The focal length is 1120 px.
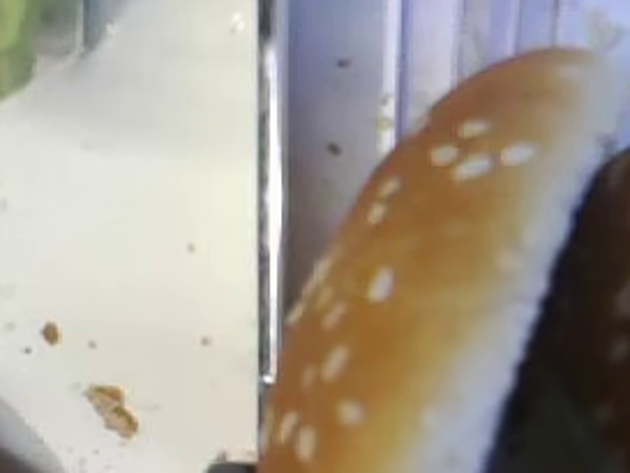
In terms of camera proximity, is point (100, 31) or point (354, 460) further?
point (100, 31)

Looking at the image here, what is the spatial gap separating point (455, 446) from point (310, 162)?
0.11 m

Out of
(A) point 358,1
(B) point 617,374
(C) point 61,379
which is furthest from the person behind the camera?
(C) point 61,379

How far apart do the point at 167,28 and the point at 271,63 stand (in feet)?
0.07

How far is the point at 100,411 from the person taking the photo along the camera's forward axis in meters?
0.20

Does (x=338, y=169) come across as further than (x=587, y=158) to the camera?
Yes

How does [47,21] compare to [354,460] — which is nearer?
[354,460]

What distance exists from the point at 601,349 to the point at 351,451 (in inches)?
1.42

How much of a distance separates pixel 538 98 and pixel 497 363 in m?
0.03

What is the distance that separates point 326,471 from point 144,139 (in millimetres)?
117

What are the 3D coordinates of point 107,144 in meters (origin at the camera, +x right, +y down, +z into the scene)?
(-0.034, -0.015, 0.184)

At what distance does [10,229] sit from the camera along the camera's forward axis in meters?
0.20

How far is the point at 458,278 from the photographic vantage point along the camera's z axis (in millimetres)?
76

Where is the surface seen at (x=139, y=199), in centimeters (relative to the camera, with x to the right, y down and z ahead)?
(-2.9, -0.6, 18.6)

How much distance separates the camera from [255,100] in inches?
6.78

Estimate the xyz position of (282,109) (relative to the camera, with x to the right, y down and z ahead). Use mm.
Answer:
(-5, -19, 168)

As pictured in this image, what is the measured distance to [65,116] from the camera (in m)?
0.19

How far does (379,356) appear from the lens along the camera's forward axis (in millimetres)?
74

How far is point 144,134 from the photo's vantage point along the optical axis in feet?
0.59

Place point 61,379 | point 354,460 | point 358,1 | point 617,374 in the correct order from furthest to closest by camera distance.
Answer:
1. point 61,379
2. point 358,1
3. point 617,374
4. point 354,460

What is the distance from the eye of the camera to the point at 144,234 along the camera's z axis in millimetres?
188

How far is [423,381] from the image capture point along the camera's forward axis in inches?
2.85
